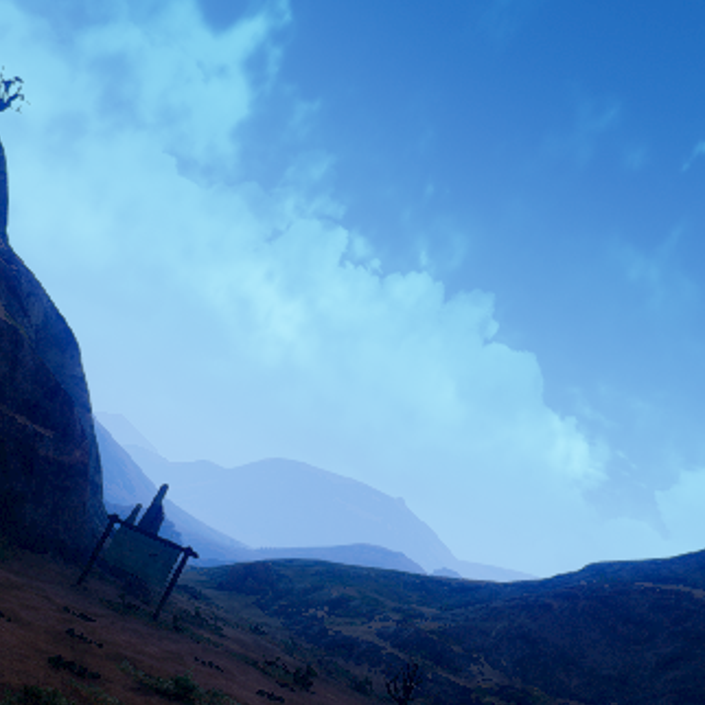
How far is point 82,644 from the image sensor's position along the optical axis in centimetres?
1304

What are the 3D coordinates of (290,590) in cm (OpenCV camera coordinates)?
(-419, 1700, 5175)

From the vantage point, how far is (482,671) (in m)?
33.6

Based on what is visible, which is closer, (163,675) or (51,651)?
(51,651)

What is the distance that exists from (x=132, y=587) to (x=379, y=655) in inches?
542

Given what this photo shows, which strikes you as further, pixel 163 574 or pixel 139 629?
pixel 163 574

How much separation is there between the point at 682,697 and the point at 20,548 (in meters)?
26.2

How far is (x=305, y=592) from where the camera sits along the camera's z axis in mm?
50674

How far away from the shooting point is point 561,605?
38690mm

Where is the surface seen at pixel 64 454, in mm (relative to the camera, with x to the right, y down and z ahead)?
(-10659, 3750, 27529)

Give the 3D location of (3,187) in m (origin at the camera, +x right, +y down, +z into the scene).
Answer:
(-22.52, -10.95, 47.48)

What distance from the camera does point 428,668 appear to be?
32.4 metres

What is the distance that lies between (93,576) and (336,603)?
24781 mm

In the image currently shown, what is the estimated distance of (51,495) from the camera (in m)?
26.4

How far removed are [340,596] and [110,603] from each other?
3017 centimetres

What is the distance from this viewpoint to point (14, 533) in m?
23.4

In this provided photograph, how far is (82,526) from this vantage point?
28.5m

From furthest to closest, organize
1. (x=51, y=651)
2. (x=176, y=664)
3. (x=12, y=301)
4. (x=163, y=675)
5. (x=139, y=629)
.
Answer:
1. (x=12, y=301)
2. (x=139, y=629)
3. (x=176, y=664)
4. (x=163, y=675)
5. (x=51, y=651)

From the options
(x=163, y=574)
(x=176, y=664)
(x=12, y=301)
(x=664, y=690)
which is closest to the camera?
(x=176, y=664)

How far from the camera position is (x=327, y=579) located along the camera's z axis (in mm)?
57863

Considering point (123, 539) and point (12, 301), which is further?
point (12, 301)

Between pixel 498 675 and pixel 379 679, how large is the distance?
6.23 m

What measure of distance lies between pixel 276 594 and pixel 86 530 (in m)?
24.5
